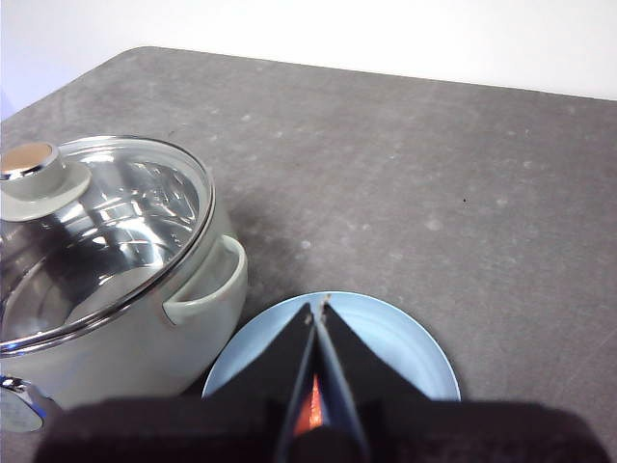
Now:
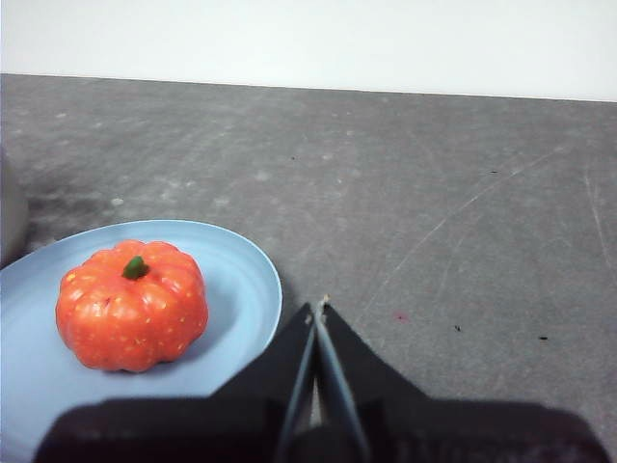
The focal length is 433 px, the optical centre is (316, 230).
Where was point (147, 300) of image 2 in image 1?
hidden
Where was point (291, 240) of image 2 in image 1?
[463, 320]
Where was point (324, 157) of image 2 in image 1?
[498, 202]
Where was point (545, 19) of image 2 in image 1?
out of view
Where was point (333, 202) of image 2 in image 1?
[506, 272]
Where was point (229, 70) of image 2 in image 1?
[398, 61]
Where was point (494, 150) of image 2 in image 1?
out of view
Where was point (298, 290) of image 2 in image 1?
[471, 388]
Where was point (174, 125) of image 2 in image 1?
[346, 140]
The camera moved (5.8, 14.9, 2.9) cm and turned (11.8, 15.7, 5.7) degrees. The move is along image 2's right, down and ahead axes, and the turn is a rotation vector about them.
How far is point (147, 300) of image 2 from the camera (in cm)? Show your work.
Match in image 1: hidden, so can't triangulate
Depth ≈ 23.2 cm
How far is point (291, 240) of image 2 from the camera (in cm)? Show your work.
Match in image 1: (463, 320)
Lens distortion: small
Without the rotation = (463, 320) rotated by (-11.8, -15.7, -5.7) degrees = (356, 401)
Parallax in y = 401 - 240 = 161 px
Pixels from centre = 401 - 230 = 171 px
Depth = (focal length * move down - pixels from centre * move ahead) / parallax = (433 * 14.9 - 171 * 2.9) / 161 = (6451.7 - 495.9) / 161 = 5955.8 / 161 = 37.0 cm
